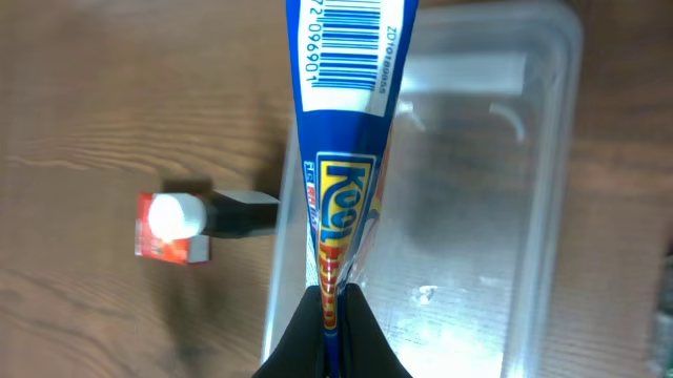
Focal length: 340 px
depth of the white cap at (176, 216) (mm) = 220
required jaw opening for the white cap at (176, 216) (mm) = 38
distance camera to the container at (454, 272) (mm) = 241
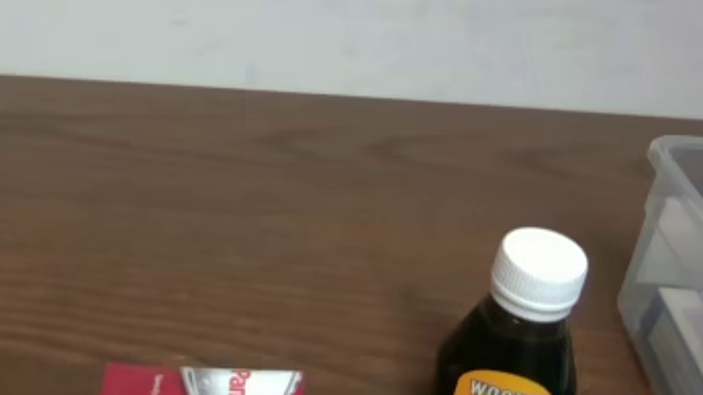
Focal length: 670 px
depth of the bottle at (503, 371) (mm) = 246
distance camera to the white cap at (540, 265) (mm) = 229
